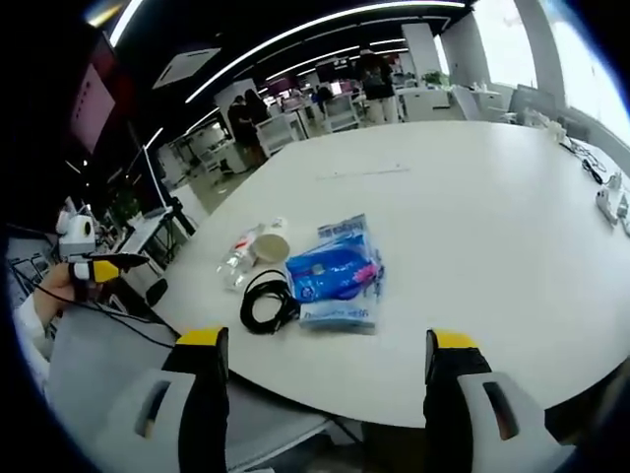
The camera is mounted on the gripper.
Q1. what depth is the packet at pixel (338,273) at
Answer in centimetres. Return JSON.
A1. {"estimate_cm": 31.1}

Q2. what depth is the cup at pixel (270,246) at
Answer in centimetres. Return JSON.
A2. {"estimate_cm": 39.2}

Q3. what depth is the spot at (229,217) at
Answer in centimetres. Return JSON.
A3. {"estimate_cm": 66.9}

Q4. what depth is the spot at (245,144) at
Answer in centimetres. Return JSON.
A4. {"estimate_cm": 321.3}

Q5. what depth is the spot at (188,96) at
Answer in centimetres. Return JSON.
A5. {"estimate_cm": 326.7}

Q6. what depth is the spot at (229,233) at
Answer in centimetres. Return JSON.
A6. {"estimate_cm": 58.1}

